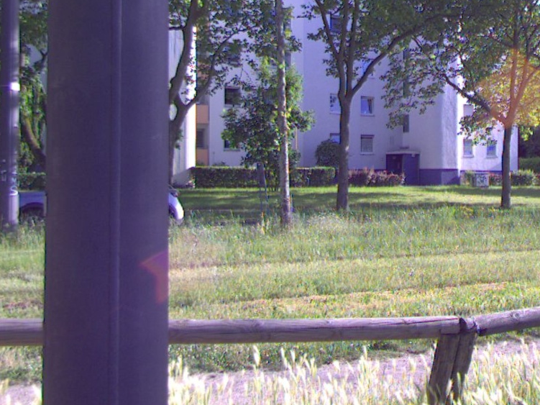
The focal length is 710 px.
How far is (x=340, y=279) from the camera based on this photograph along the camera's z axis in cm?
855

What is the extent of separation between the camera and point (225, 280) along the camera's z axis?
838 cm

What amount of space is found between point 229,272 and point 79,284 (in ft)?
5.55

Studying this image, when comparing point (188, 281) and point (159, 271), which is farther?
point (159, 271)

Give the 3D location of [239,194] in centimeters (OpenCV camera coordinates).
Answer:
(-124, -36, 3215)

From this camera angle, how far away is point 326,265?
9321 mm

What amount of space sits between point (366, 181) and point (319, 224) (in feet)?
89.4

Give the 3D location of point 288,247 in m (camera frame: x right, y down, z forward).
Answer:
(0.34, 0.71, 11.96)

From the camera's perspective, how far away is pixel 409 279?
8677mm

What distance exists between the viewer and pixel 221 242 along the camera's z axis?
1196 cm

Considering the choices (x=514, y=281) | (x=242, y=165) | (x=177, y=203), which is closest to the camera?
(x=514, y=281)

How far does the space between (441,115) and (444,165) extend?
3492 millimetres

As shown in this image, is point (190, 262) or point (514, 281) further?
point (190, 262)

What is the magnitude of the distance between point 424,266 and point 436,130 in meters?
42.4

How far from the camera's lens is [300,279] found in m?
8.60

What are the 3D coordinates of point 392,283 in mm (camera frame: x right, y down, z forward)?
(1497, 942, 8496)

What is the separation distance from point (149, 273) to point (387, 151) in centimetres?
4620

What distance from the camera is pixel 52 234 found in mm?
11357

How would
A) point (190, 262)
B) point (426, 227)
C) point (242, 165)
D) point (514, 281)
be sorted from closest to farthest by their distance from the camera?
point (514, 281)
point (190, 262)
point (426, 227)
point (242, 165)

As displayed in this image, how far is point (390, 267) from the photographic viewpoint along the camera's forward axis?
9.23 m

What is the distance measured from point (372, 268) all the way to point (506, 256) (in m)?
2.08

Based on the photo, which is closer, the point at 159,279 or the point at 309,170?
the point at 159,279

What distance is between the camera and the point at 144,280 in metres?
8.24
